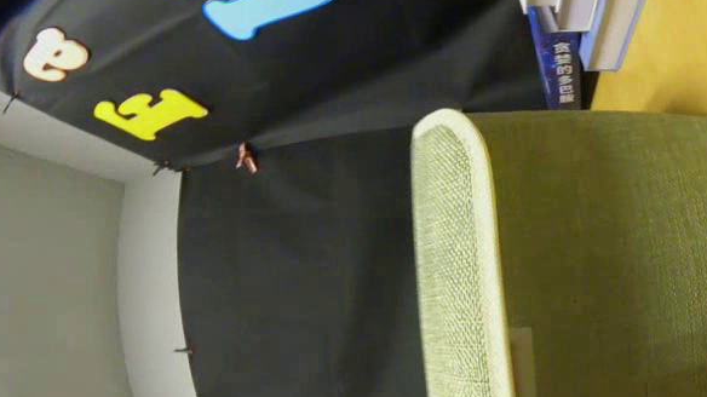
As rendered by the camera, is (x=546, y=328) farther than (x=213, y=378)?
No

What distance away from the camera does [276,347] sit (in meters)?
1.177

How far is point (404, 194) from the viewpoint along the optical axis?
1.123 metres

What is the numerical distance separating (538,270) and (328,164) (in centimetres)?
113.9

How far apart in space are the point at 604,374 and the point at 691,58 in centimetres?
24.4

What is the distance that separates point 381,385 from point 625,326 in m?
1.024

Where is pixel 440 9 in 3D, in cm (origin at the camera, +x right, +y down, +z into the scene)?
(14.0, -49.3, 79.0)

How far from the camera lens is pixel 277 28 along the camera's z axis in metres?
0.839

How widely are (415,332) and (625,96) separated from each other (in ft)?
2.867

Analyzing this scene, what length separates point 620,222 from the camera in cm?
14.9

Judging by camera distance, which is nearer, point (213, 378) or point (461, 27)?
point (461, 27)

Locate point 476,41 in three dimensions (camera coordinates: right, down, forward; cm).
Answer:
(25.9, -46.1, 89.8)

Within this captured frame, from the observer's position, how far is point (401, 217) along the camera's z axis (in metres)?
1.109

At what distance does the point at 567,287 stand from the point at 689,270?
0.063 meters

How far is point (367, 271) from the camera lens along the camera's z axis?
3.640 feet

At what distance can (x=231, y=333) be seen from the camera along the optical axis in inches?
50.00

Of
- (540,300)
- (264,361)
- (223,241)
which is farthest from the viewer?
(223,241)

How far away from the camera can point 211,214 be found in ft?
4.750

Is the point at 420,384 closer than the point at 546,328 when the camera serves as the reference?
No

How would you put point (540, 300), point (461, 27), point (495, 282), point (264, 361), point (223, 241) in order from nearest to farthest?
point (495, 282) → point (540, 300) → point (461, 27) → point (264, 361) → point (223, 241)

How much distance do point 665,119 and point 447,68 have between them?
0.912 meters

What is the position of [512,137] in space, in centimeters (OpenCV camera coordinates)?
(7.2, -3.5, 17.7)

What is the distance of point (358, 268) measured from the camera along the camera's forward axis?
3.687 feet
